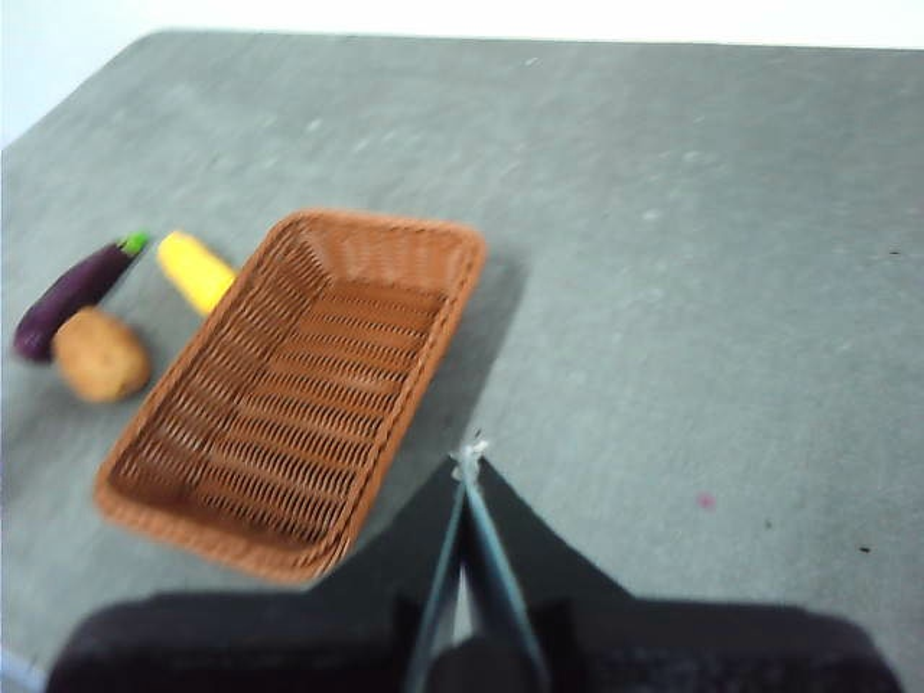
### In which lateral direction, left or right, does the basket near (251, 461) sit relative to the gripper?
Left

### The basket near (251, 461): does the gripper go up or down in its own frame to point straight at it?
Down

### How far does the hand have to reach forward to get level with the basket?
0.296 meters

